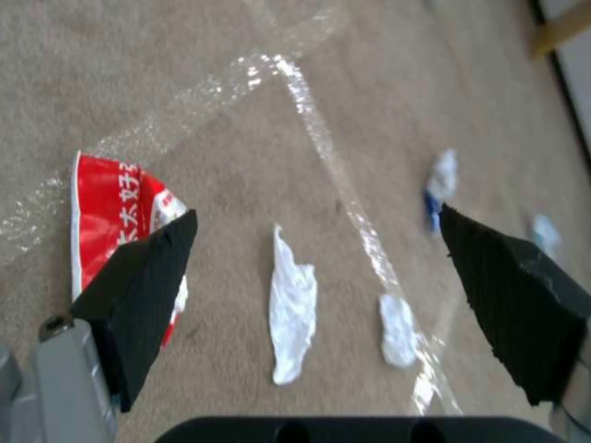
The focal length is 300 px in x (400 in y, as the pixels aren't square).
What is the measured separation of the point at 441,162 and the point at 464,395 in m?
0.39

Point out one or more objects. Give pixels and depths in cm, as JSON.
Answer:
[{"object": "cup", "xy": [114, 210], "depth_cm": 29.9}, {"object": "tissue", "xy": [293, 314], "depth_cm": 40.3}]

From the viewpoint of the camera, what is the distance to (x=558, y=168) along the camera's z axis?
1.51m

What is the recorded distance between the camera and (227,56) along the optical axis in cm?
42.6

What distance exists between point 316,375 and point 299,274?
11.0 cm

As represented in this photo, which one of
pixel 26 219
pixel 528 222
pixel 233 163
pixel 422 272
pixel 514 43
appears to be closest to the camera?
pixel 26 219

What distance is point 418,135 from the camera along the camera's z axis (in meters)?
0.72

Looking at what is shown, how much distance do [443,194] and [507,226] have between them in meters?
0.46

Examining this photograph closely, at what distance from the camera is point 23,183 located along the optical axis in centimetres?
26.8

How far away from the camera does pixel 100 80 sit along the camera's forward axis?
32.1cm

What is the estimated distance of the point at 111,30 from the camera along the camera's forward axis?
13.24 inches

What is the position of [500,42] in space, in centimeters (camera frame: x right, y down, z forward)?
(88.2, -57.4, 128.4)

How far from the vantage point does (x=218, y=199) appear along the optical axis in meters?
0.38

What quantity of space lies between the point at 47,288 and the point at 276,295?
0.777ft

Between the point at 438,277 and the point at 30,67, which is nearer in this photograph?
the point at 30,67

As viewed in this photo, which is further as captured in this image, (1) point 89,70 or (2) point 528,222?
(2) point 528,222

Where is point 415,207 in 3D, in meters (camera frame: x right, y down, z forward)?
(0.261, -0.021, 0.654)

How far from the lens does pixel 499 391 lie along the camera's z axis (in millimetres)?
745
